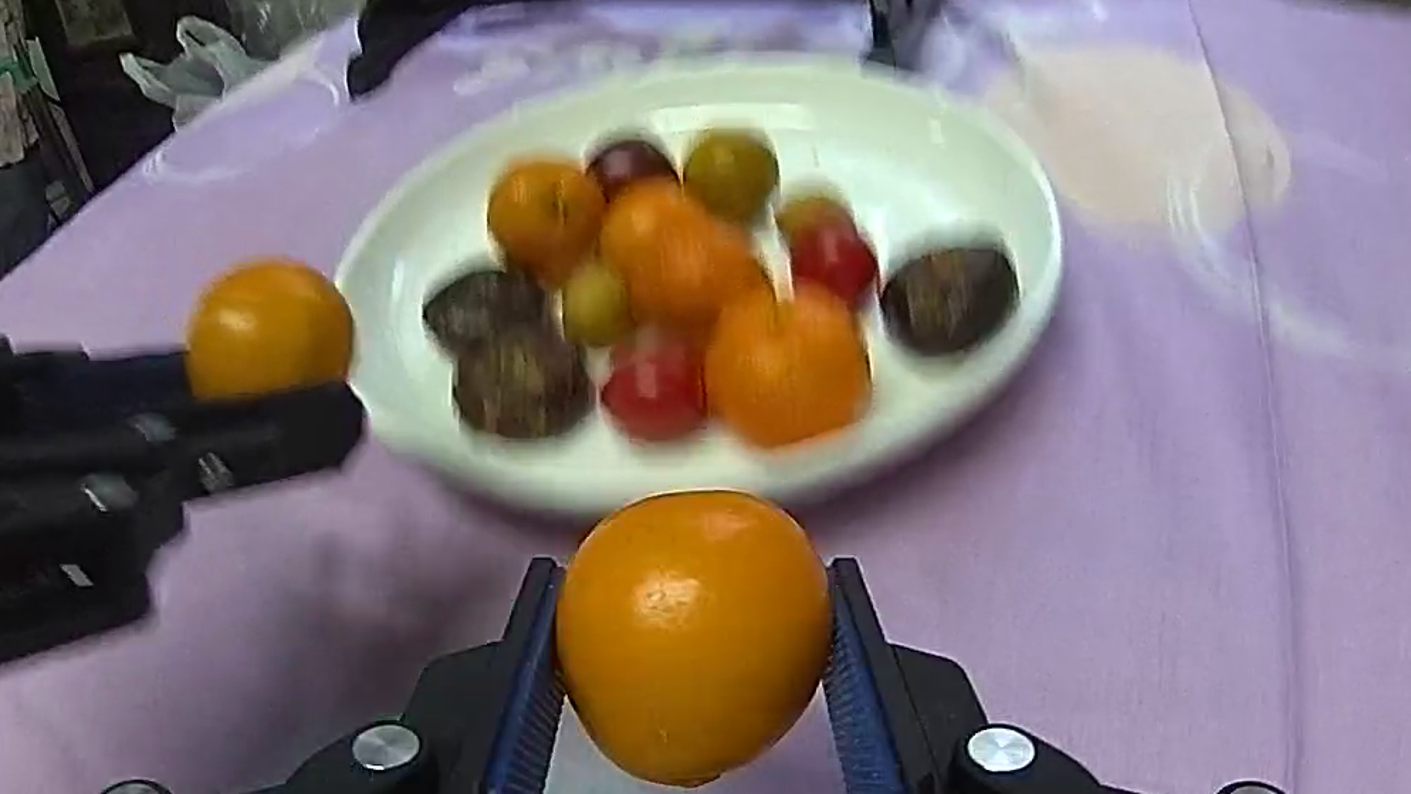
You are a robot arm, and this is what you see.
### To get to the white oval plate at (923,166) in this view, which way must the dark brown wrinkled fruit at (490,301) slide, left or right? Format: JSON
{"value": "right"}

### in the image, relative to the orange at (694,615), is the white oval plate at (923,166) left or right? Format: JSON
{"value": "right"}

### Would a 2 centimeters gap between the fingers be wide enough for the orange at (694,615)? Format: JSON
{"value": false}

### For moving the white oval plate at (923,166) to the dark brown wrinkled fruit at (490,301), state the direction in the image: up or down. Format: JSON
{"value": "down"}

### Considering only the image's vertical axis, to reach the orange at (694,615), which way does the white oval plate at (923,166) need to move? Format: JSON
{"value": "down"}

### The orange at (694,615) is fixed. To meet it, should the white oval plate at (923,166) go farther from the camera or closer to the camera? Reply with one of those two words. Format: JSON
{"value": "closer"}

